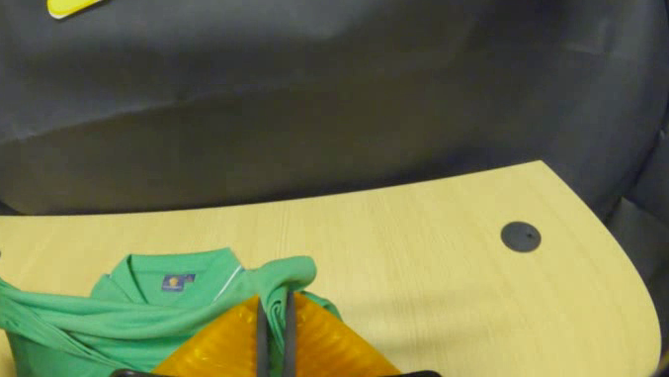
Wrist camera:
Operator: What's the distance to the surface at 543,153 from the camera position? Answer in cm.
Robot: approximately 47.0 cm
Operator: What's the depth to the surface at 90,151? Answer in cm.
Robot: approximately 33.5 cm
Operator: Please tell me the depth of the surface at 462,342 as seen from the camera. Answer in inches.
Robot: approximately 9.9 in
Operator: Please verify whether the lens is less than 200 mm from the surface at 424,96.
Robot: no
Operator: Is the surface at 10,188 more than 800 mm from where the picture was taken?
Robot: no
